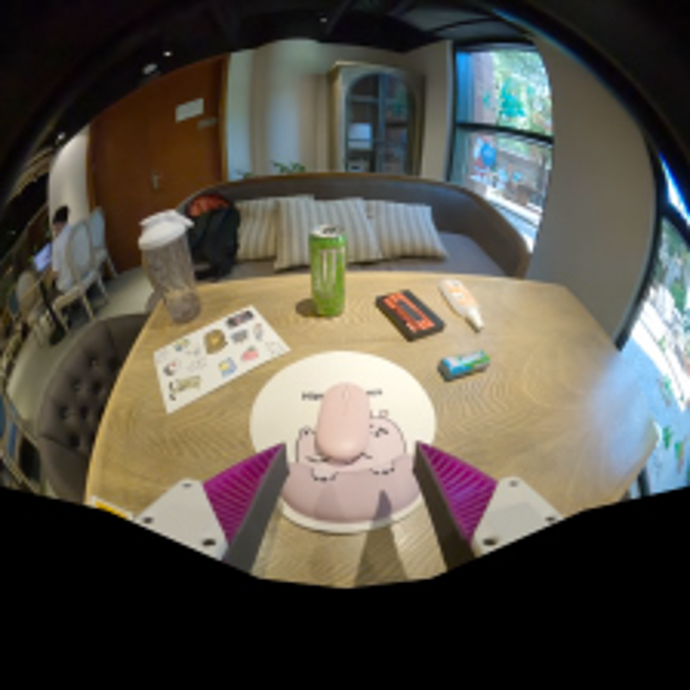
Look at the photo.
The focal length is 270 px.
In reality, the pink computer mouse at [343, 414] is 2.3 in wide.
